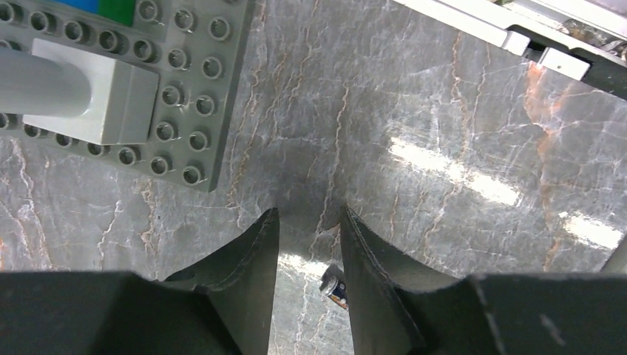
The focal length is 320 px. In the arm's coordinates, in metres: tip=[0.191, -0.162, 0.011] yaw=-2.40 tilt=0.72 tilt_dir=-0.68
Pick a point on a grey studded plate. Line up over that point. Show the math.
Grey studded plate: pixel (188, 118)
Where the gripper would land: (310, 211)
Offset right in the image ≈ -0.054 m
Offset up in the image ≈ 0.045 m
Image right, in the arm's axes = (cos(yaw), sin(yaw)) = (cos(-2.40), sin(-2.40)) = (-0.737, -0.675)
Image up, in the arm's axes = (-sin(yaw), cos(yaw)) = (0.675, -0.737)
Move = offset right × image right + offset up × image up = -0.054 × (-0.737, -0.675) + 0.045 × (0.675, -0.737) = (0.070, 0.003) m
Goal = tip + move = (0.191, -0.162) + (0.070, 0.003) = (0.261, -0.159) m
Distance to move = √(0.070² + 0.003²) = 0.070 m
Lined up to begin with (within 0.02 m)? 0.070 ≥ 0.02, so no
